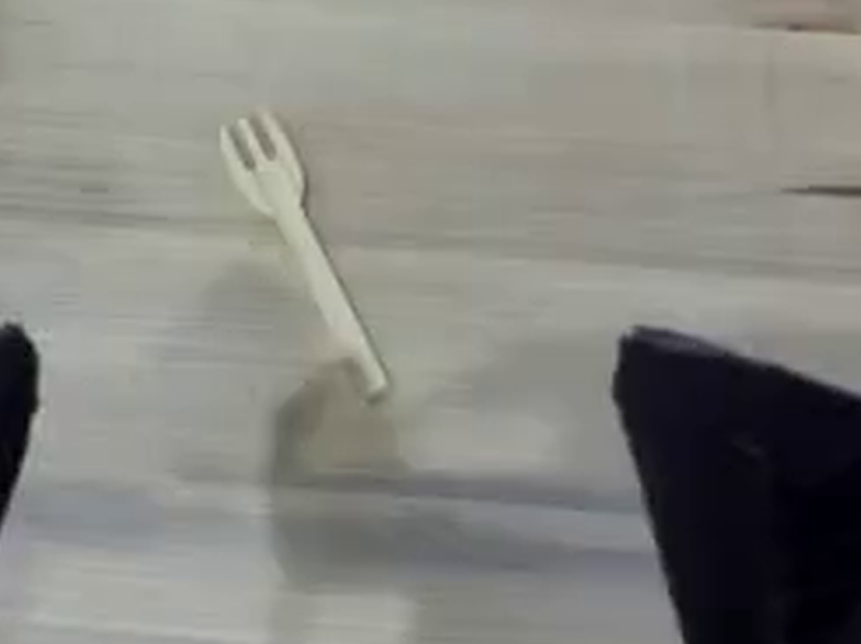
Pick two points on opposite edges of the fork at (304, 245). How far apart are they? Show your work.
Real size: about 11.6 cm
Edge pixels: (240, 116), (381, 398)
Size in pixels = sqrt((381 - 240)^2 + (398 - 116)^2) = 315 px
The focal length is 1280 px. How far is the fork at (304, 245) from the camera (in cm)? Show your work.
Depth = focal length * real size / size in pixels = 1280 * 11.6 / 315 = 47.1 cm
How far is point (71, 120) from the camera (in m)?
0.478
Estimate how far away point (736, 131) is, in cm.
46.5
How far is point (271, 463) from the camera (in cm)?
46.3
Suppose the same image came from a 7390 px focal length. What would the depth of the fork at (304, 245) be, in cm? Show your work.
Depth = focal length * real size / size in pixels = 7390 * 11.6 / 315 = 272.1 cm
